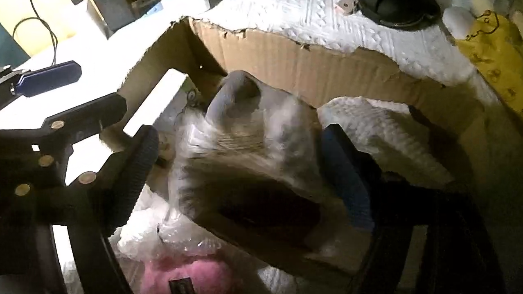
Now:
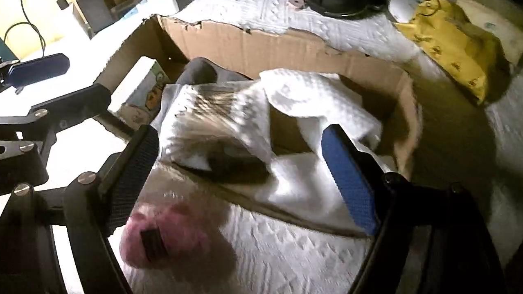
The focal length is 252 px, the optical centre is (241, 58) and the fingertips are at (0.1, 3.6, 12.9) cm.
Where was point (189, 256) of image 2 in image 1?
out of view
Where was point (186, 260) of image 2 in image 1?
out of view
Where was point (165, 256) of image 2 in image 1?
out of view
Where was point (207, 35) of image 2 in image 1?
[251, 46]
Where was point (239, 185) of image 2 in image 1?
[286, 239]
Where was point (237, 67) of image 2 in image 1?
[285, 85]
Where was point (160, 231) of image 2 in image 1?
[192, 282]
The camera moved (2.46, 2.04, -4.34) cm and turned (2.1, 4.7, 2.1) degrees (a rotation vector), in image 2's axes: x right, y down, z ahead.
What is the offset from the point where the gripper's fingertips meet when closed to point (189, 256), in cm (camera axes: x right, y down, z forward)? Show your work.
Same point in image 1: out of view, so can't triangulate
Estimated depth ≈ 13.6 cm
Right of the camera ≈ -3.7 cm
Down from the camera ≈ 14.3 cm
From the fingertips = (right, down, depth) − fingertips = (-3.7, 14.3, 13.6) − (0.1, 3.6, 12.9) = (-3.8, 10.7, 0.7) cm
Is that point where the fingertips would close? no
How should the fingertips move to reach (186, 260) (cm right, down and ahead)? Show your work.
Same point in image 1: out of view, so can't triangulate
Estimated depth ≈ 13.5 cm
Right of the camera ≈ -4.0 cm
Down from the camera ≈ 14.7 cm
From the fingertips = (right, down, depth) − fingertips = (-4.0, 14.7, 13.5) − (0.1, 3.6, 12.9) = (-4.1, 11.1, 0.6) cm
Is that point where the fingertips would close? no
